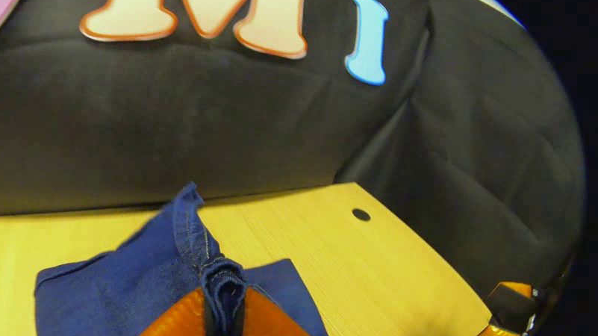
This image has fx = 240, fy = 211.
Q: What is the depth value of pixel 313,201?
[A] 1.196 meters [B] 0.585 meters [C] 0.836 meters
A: [B] 0.585 meters
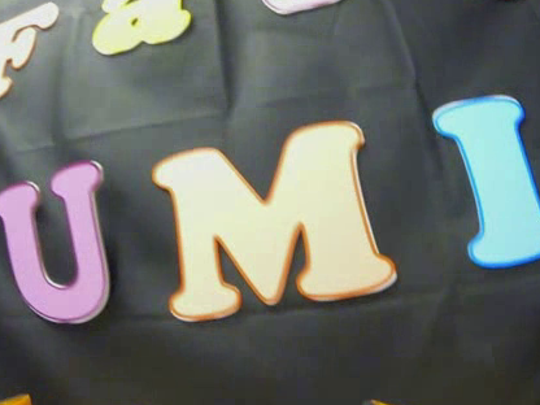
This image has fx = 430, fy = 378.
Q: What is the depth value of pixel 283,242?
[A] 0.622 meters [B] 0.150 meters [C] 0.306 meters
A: [A] 0.622 meters
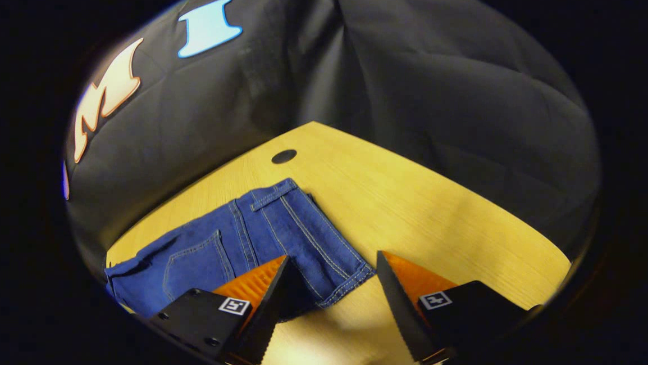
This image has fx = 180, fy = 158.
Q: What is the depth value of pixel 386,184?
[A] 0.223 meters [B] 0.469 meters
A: [A] 0.223 meters
